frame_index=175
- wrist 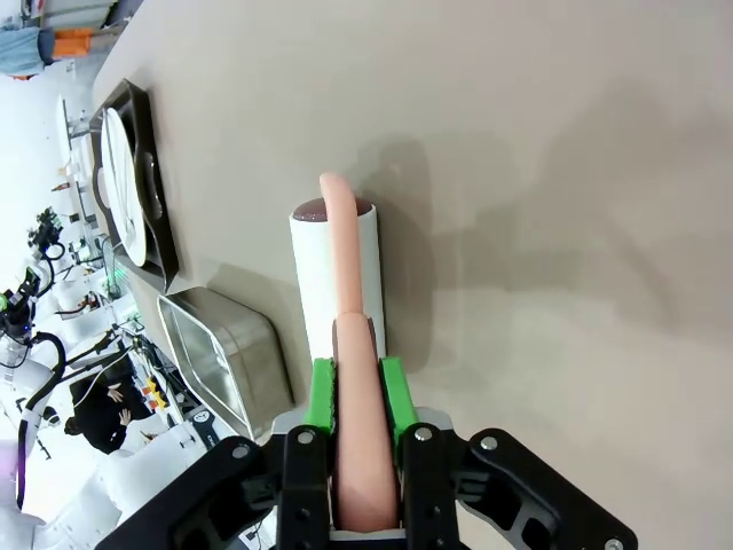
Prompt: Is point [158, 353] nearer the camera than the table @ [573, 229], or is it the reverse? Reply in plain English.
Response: It looks like the table @ [573, 229] is nearer.

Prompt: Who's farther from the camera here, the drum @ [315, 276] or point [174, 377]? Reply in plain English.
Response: Point [174, 377], by depth.

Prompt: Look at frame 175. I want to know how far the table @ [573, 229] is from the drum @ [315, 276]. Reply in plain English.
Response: Just about 0.115 metres.

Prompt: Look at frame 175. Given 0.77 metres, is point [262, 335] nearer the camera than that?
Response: Yes.

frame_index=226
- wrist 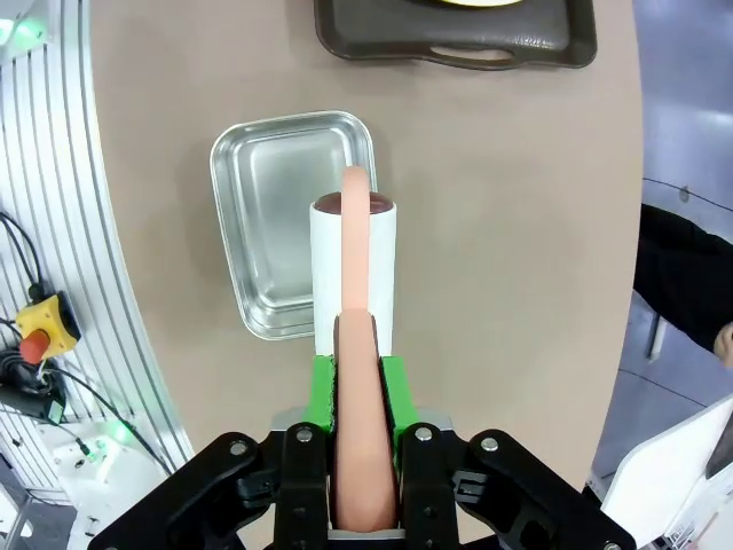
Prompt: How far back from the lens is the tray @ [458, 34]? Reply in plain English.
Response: That's 0.339 metres.

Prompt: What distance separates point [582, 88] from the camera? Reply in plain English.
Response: It's roughly 0.378 metres from the lens.

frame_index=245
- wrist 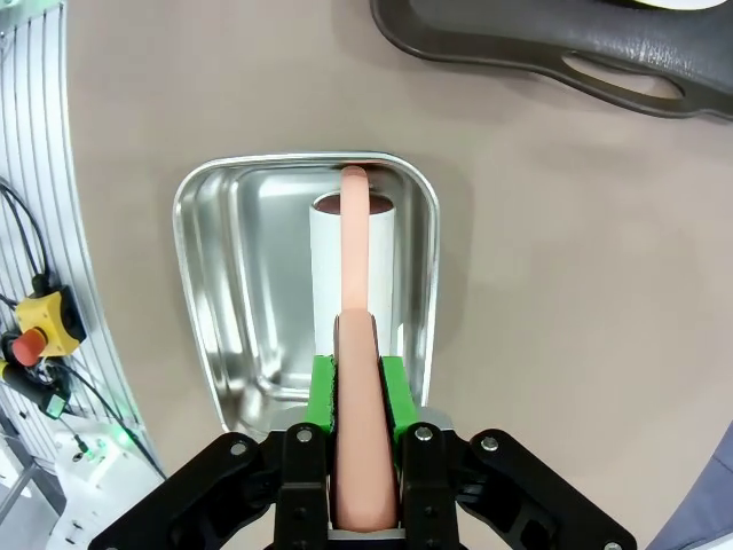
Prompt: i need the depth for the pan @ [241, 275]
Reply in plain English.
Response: Approximately 0.254 metres.

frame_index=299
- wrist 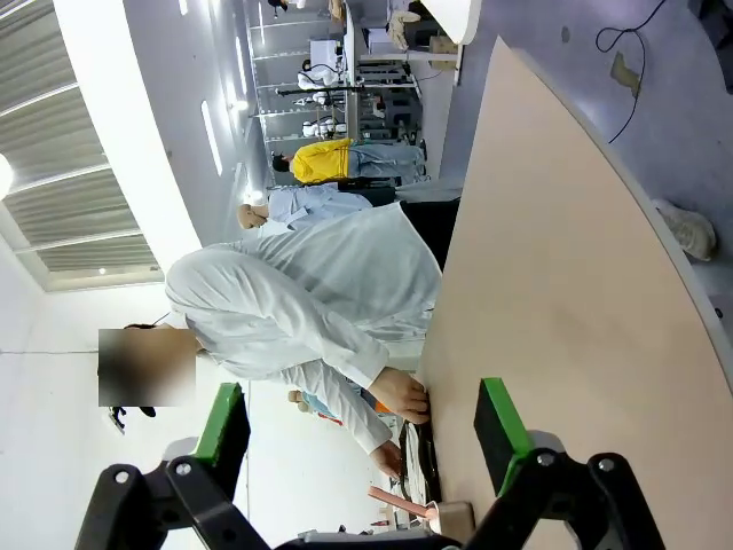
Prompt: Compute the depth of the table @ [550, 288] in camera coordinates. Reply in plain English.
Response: It's about 0.332 metres away.

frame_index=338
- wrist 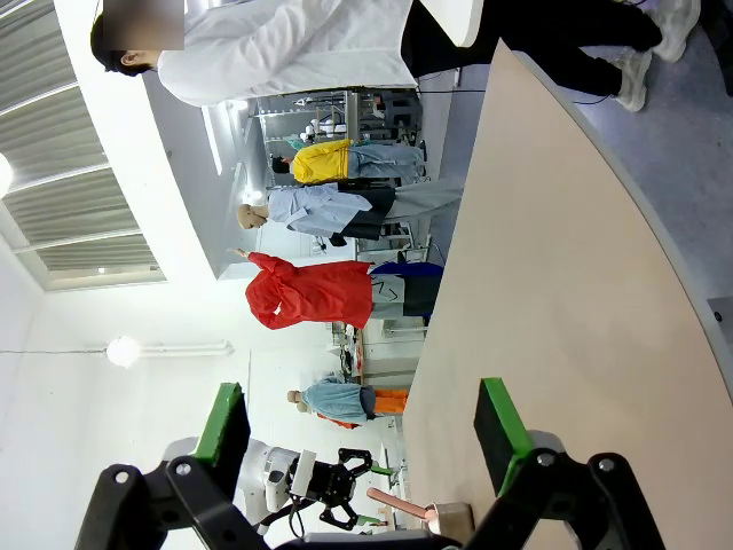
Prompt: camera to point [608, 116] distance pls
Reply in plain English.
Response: Maybe 1.233 metres.

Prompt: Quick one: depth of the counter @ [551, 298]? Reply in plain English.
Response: 0.332 metres from the camera.

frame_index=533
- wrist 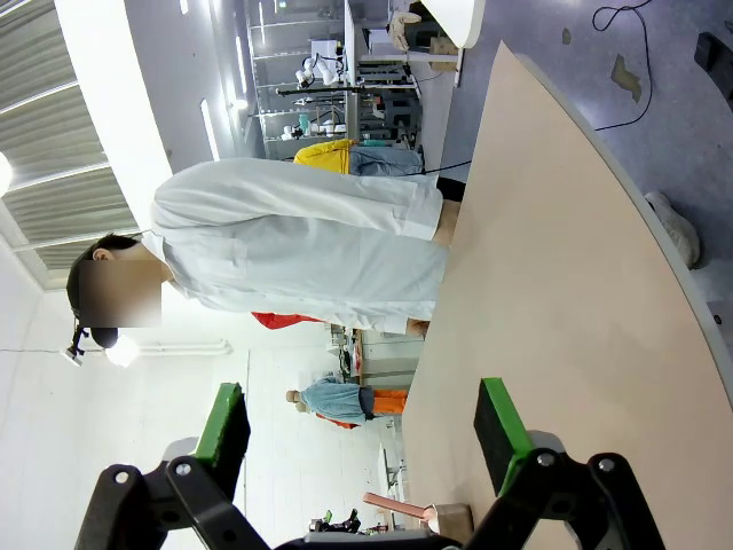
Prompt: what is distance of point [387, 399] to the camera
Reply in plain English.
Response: Approximately 4.328 metres.

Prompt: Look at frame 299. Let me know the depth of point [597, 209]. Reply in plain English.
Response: Its depth is about 0.253 metres.

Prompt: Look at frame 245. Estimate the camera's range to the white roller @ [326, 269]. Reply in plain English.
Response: Its depth is about 0.191 metres.

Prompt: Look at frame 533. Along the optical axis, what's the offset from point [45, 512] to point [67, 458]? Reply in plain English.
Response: Point [67, 458] sits 0.623 metres further back.

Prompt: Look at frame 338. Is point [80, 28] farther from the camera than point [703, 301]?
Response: Yes.

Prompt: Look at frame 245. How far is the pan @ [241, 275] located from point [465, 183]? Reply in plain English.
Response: That's roughly 0.148 metres.

